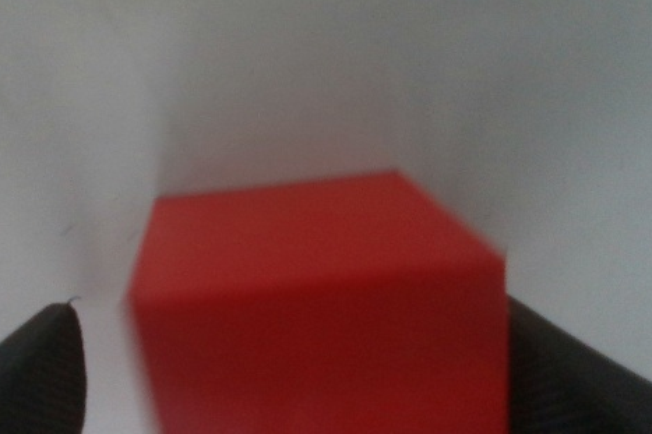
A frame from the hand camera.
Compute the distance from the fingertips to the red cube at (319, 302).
3 centimetres
